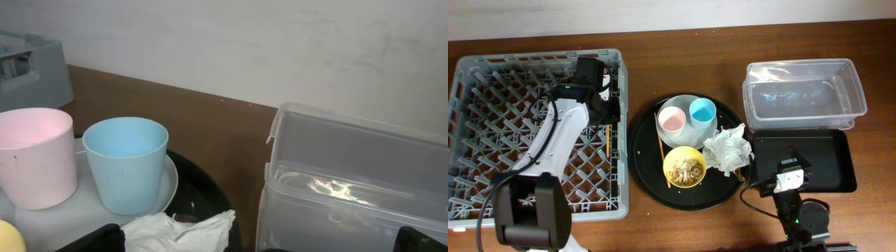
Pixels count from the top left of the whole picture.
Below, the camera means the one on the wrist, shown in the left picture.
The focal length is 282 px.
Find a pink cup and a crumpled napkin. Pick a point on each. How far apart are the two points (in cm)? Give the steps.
Pink cup: at (30, 155), depth ≈ 23.8 cm
Crumpled napkin: at (177, 250), depth ≈ 22.0 cm
Difference in the image plane ≈ 15.1 cm
Depth difference = 23.8 − 22.0 = 1.8 cm
Straight-line distance = √(difference in the image plane² + depth difference²) = √(15.1² + 1.8²) = 15.2 cm
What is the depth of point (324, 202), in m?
0.219
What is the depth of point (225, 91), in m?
0.628
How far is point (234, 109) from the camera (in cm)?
58.7
